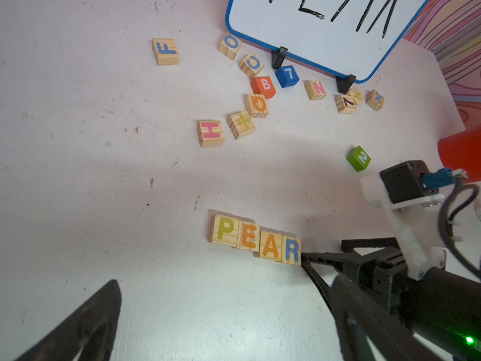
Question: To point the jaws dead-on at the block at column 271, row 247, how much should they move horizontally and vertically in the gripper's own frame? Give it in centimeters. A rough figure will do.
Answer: 6 cm to the right; 9 cm down

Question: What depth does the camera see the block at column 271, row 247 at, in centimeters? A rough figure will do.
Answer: 24 cm

